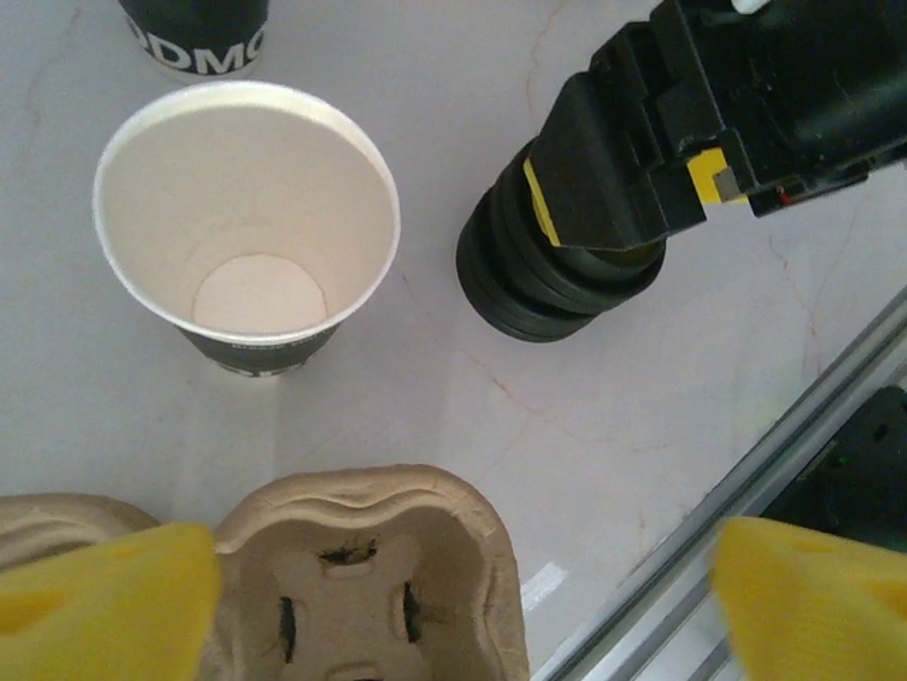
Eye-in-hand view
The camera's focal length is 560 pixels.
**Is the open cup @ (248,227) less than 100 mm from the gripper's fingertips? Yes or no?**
no

